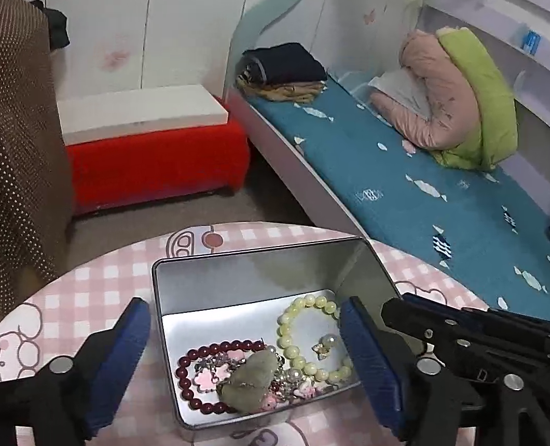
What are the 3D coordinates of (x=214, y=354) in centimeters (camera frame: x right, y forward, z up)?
(-4.0, 20.1, -8.8)

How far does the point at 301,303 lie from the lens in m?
0.244

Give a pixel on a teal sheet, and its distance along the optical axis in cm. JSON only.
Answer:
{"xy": [428, 194], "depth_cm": 100.4}

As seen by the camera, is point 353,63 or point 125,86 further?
point 353,63

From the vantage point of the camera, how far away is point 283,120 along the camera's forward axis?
1.118 metres

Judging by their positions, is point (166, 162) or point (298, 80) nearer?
point (166, 162)

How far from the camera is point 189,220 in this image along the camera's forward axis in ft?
4.108

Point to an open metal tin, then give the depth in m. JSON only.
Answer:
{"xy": [246, 254], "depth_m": 0.191}

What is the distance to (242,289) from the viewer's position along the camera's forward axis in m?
0.221

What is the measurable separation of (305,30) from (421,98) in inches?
24.76

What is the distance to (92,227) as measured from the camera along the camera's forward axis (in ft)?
3.589

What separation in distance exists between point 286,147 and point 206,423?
100.8 centimetres

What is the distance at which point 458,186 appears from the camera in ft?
3.666

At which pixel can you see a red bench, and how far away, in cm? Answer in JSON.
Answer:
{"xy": [153, 163], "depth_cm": 107.4}

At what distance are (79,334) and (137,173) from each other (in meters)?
0.979

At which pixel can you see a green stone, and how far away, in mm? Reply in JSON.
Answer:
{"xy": [249, 383], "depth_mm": 177}

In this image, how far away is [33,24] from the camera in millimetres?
496

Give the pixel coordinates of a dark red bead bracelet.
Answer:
(189, 370)

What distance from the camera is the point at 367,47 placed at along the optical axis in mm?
1568

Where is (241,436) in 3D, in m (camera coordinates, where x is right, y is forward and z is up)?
(-0.019, 0.170, -0.135)

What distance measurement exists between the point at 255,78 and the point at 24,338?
1197mm

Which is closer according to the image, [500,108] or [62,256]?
[62,256]

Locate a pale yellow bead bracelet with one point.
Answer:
(294, 309)
